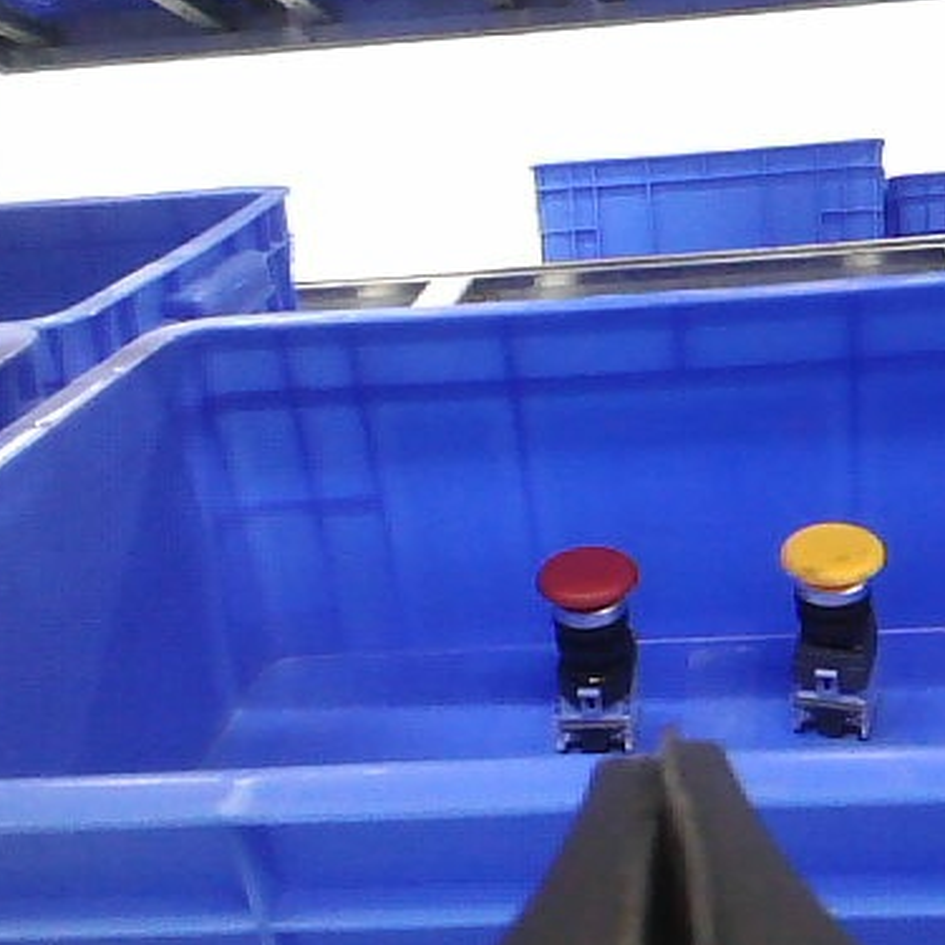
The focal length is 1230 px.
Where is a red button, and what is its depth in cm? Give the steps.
Pixel: (588, 583)
Edge pixels: (538, 580), (638, 580)
Apparent size = 638 − 538 = 100 px
Real size ≈ 3.7 cm
Depth = focal length × real size / apparent size = 1230 × 3.7 / 100 = 45.5 cm
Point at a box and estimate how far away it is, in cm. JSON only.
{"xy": [898, 847], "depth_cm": 21.2}
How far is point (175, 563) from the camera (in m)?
0.476
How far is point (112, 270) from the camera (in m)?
0.799
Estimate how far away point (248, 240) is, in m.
0.698
